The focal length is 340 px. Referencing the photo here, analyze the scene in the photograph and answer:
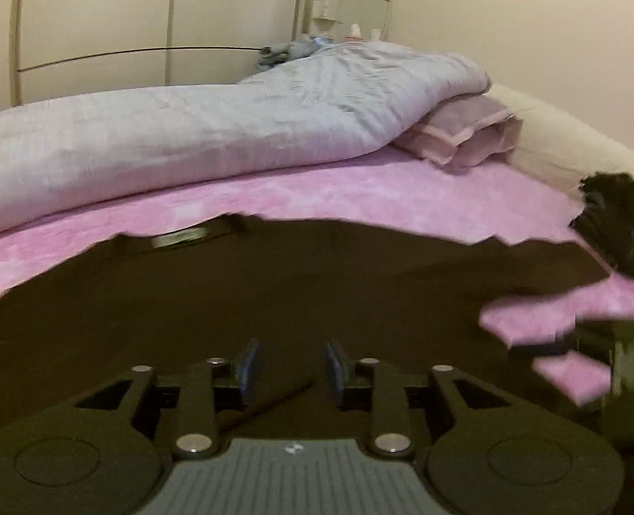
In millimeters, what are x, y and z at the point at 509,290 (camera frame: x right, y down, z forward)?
(225, 37, 351)

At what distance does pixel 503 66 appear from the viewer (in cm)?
103.0

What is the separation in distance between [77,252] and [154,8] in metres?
1.31

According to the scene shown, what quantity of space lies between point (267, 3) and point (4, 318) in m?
1.68

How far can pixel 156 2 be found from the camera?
1.00m

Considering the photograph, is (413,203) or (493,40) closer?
(413,203)

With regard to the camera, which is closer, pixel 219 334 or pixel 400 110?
pixel 219 334

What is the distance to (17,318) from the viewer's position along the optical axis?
218 mm

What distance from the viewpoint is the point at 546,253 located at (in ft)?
1.50

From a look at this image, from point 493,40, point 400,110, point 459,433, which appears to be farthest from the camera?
point 493,40

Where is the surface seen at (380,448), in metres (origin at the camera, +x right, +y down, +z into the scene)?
(0.013, 0.038, 0.060)

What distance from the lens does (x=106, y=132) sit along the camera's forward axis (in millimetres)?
385

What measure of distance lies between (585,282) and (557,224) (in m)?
0.24

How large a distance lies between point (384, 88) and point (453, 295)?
54.4 centimetres

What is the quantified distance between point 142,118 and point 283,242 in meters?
0.29

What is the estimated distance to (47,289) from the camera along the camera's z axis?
0.828 ft

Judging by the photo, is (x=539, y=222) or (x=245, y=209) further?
(x=539, y=222)

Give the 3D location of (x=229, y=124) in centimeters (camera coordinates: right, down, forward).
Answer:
(-13.3, -20.9, 49.3)

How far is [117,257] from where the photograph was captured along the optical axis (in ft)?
1.02

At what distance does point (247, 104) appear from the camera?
1.838 feet

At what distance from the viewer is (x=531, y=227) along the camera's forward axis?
1.853 ft

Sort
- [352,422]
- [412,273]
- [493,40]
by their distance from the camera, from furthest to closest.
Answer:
[493,40]
[412,273]
[352,422]

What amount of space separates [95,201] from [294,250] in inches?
11.12
